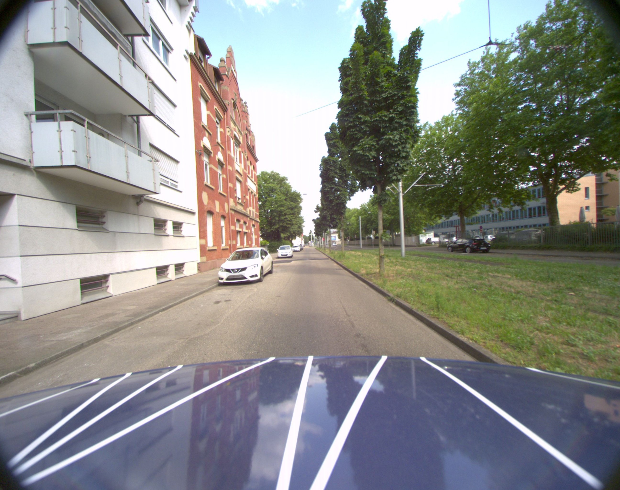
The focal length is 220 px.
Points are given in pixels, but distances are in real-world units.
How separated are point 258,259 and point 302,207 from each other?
38.8 metres

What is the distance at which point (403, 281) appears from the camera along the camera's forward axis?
7.94m

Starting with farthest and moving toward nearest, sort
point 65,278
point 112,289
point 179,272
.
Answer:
point 179,272 > point 112,289 > point 65,278

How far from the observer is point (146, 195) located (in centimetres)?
742

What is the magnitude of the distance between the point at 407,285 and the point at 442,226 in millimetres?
71442

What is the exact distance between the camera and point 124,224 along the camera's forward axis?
7.66 meters

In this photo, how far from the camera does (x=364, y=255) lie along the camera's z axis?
21914mm

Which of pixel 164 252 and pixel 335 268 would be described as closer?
pixel 164 252

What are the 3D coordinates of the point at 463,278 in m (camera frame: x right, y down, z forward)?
(5.70, 1.16, 8.15)

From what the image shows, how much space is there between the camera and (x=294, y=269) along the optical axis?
47.5 feet

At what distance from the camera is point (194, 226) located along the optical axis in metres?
12.3

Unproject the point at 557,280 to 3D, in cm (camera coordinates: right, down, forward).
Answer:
(777, 104, 687)

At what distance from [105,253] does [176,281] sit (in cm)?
378

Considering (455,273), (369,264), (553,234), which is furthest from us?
(553,234)

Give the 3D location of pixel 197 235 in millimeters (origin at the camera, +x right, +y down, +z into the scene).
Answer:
(-6566, -697, 12544)

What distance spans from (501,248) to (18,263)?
3104 centimetres

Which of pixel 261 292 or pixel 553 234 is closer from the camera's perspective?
pixel 261 292

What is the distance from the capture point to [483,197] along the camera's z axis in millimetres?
26614

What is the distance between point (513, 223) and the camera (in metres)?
44.1

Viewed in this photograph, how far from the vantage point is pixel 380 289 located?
22.9ft

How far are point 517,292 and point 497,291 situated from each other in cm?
41

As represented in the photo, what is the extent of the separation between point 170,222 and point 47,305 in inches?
219
